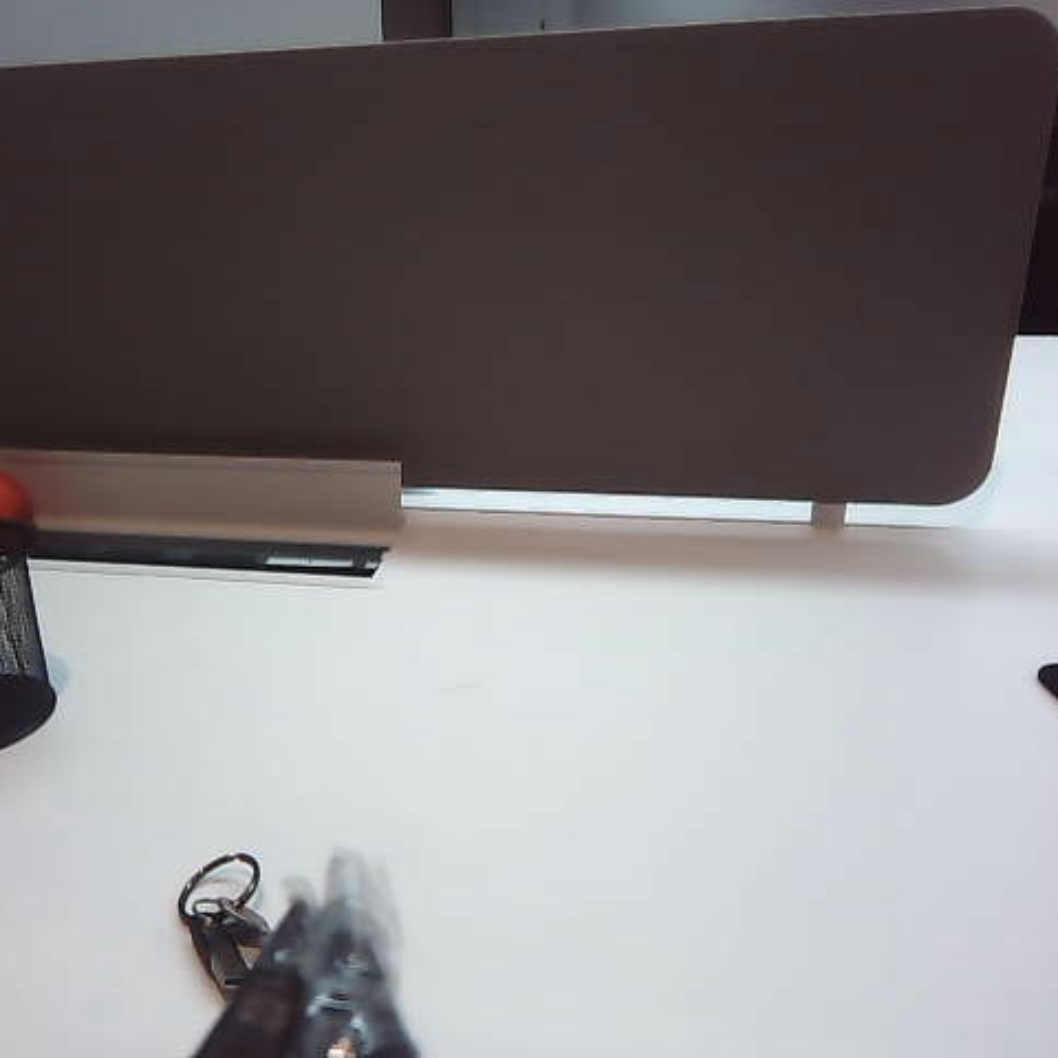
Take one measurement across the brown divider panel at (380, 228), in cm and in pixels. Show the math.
Actual span ≈ 29.3 cm
Opposite edges: (380, 47), (380, 457)
Span in the image = 457 - 47 = 410 px
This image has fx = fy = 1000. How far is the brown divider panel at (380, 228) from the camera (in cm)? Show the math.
Distance from the camera = focal length × actual span / span in the image = 1000 × 29.3 / 410 = 71.5 cm
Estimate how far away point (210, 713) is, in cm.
54.2
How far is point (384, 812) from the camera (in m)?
0.457
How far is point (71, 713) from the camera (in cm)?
54.8
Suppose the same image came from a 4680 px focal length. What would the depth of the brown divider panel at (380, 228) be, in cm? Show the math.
Distance from the camera = focal length × actual span / span in the image = 4680 × 29.3 / 410 = 334.4 cm
